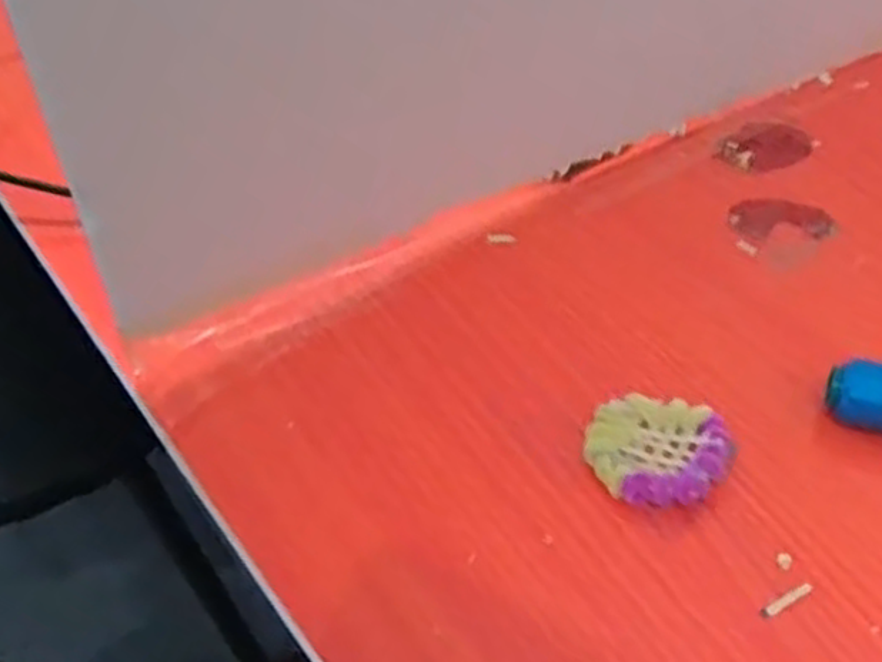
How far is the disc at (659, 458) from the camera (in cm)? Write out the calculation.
Opposite edges: (582, 450), (735, 450)
True size ~ 6.3 cm
Size in the image = 735 - 582 = 153 px
Focal length ~ 990 px
Distance from the camera = focal length * true size / size in the image = 990 * 6.3 / 153 = 40.8 cm
